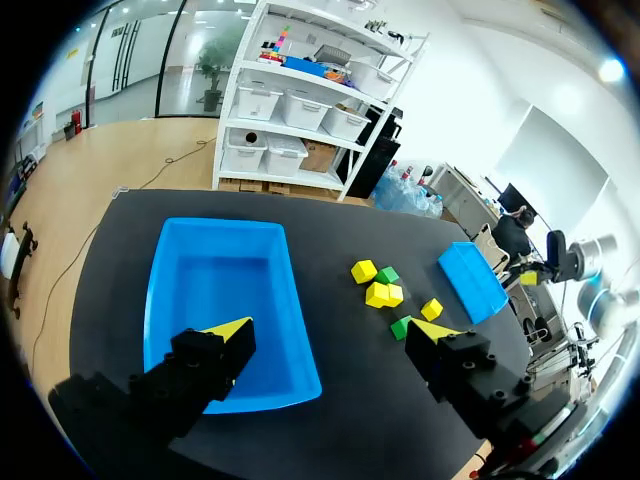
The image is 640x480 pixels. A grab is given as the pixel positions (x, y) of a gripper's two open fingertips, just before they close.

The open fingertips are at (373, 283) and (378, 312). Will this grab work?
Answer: Yes

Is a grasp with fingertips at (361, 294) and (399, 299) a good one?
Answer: Yes

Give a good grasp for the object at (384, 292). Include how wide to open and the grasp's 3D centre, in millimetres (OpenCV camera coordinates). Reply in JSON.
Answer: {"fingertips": [[363, 295], [399, 305]], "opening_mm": 79, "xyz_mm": [93, 101, 359]}

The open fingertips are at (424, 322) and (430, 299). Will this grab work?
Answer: Yes

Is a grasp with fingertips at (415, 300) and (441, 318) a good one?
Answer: Yes

